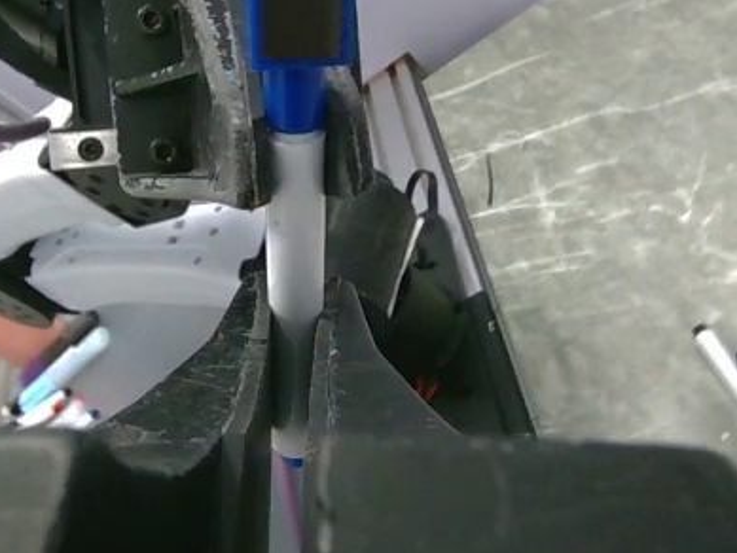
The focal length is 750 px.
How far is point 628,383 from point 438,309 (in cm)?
11.0

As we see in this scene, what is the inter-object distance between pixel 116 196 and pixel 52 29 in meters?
0.098

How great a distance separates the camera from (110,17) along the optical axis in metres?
0.151

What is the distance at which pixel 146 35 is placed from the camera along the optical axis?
152mm

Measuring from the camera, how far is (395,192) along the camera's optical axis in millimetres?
391

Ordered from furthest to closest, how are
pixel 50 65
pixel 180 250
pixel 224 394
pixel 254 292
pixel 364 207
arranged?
pixel 180 250
pixel 364 207
pixel 50 65
pixel 254 292
pixel 224 394

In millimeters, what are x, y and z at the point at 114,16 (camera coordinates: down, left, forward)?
(-55, 54, 151)

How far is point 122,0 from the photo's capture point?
0.495 feet

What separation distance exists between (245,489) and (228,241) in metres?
0.352

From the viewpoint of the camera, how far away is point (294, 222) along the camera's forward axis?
0.111m

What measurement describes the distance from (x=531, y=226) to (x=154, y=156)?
36.4 centimetres

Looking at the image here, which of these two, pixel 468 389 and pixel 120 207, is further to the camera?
pixel 468 389

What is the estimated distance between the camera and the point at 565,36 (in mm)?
555

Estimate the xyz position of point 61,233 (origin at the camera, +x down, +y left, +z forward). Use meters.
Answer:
(-0.026, 0.187, 0.443)

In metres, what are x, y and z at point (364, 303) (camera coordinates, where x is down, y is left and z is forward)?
(0.013, 0.002, 0.364)

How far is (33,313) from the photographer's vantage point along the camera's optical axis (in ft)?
1.594

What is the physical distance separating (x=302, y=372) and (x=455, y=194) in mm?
435

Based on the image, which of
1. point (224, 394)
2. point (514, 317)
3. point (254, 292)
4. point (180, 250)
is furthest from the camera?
point (514, 317)

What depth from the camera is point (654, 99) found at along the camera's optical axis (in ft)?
1.559

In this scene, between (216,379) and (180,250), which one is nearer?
(216,379)

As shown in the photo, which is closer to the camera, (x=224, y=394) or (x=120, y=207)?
(x=224, y=394)

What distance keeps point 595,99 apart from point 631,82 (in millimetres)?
25

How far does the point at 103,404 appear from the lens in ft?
2.207
